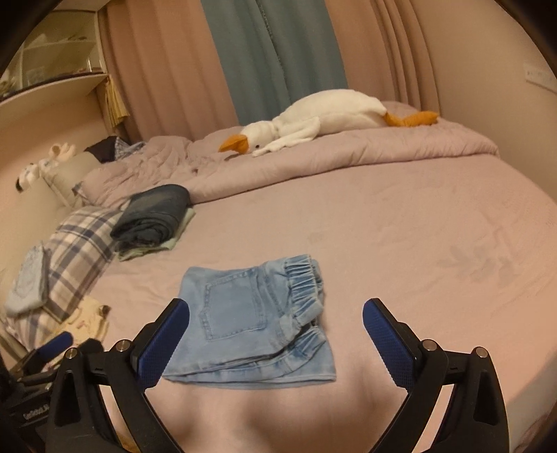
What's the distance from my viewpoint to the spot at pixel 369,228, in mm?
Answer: about 382mm
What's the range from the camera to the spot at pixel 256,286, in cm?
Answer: about 31cm
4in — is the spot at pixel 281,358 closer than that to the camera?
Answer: no
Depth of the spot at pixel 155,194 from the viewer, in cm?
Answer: about 58cm
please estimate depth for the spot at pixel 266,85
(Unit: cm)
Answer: about 112cm
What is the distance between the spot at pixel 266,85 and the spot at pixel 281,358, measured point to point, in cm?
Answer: about 144cm
